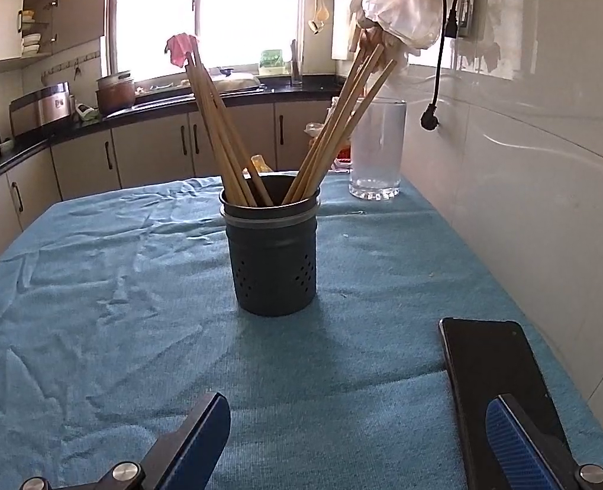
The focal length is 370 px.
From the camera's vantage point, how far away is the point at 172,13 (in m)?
1.724

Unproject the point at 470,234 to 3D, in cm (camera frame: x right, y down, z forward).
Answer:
(30.5, -2.6, 61.5)

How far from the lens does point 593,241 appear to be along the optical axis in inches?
12.36

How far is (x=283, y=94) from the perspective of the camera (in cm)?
143.7

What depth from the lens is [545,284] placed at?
1.327 ft

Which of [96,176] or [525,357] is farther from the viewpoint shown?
[96,176]

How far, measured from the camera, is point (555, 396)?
20.4 cm

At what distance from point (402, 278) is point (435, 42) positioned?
543 mm

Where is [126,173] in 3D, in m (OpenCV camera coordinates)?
(-0.809, -0.346, 1.519)

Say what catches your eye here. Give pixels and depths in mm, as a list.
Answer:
- dark cup (273, 255): 280 mm
- counter (352, 457): 187 mm

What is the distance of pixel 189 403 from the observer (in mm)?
227

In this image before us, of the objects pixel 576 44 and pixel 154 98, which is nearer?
pixel 576 44

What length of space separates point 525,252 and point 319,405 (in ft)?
1.295

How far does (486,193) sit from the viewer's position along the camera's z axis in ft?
1.802

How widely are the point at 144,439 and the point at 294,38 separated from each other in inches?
79.35

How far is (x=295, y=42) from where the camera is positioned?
5.799ft

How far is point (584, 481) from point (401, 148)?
0.517m

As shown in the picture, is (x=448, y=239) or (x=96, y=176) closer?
(x=448, y=239)
